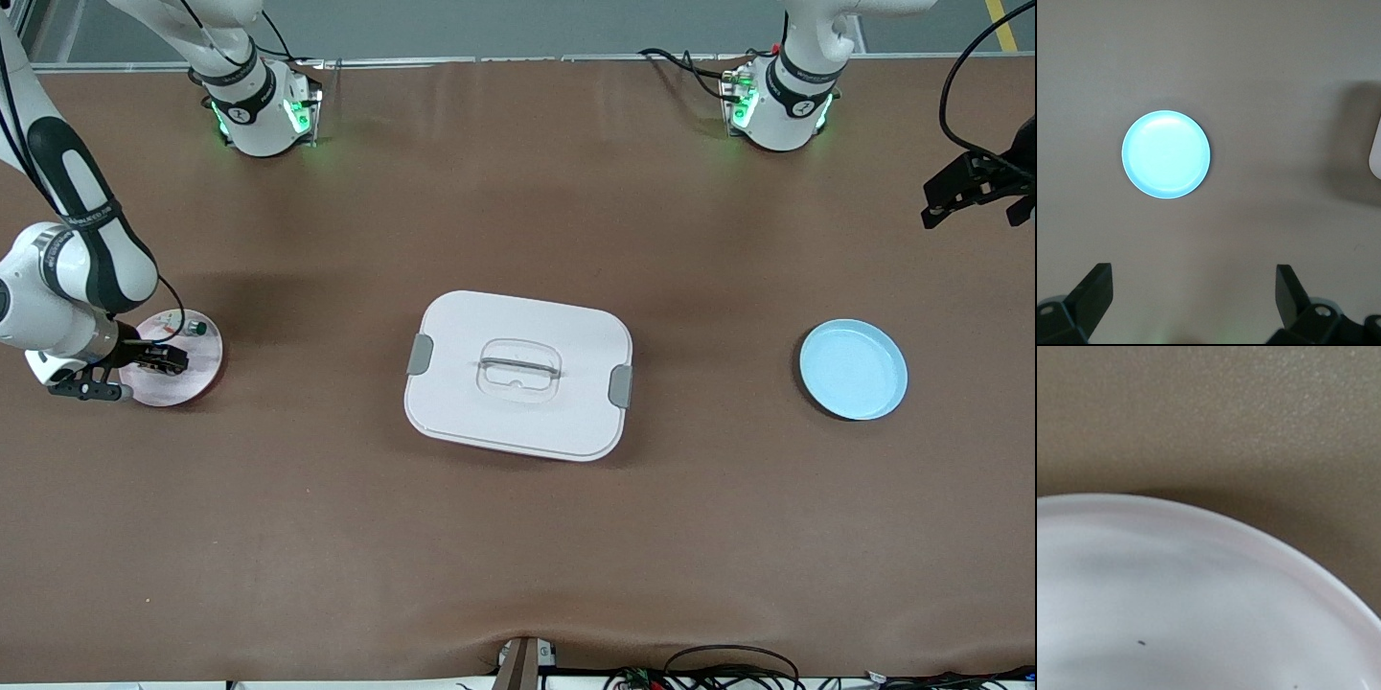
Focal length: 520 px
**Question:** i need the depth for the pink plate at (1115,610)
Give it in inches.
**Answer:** 5.5 inches

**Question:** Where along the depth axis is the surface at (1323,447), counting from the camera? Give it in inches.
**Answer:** 5.5 inches

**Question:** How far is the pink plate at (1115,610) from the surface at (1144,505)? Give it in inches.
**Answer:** 1.3 inches

